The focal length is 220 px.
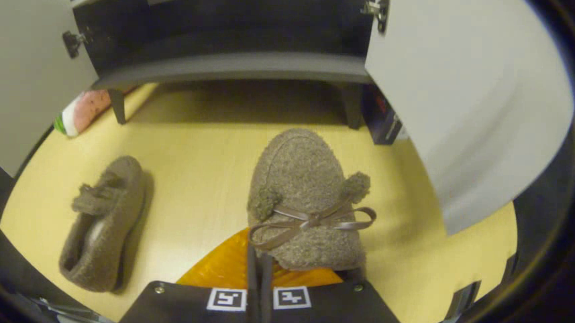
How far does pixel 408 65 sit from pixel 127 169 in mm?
389

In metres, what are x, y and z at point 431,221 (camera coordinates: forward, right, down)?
(0.295, 0.247, 0.119)

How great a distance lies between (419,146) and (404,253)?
19.7 cm

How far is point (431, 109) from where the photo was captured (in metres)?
0.16

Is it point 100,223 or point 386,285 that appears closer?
point 100,223

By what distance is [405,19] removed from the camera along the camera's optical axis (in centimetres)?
15.9

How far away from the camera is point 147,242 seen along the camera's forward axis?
244mm

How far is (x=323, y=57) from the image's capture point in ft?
1.06

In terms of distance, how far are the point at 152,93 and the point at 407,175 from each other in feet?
2.07

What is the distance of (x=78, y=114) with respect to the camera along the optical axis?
1.032 feet

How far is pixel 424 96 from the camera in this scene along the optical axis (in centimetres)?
16.7

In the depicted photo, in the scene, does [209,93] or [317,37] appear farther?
[209,93]

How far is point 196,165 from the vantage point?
0.34 m

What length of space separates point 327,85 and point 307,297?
53.2 cm

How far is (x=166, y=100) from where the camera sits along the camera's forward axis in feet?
1.46

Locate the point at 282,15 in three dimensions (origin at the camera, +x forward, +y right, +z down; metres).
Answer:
(0.434, 0.001, -0.419)

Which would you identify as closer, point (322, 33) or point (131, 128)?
point (131, 128)

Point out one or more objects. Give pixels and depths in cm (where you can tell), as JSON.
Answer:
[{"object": "ribbon bow", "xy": [311, 222]}, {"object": "dark box", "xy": [384, 122], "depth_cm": 35.2}]
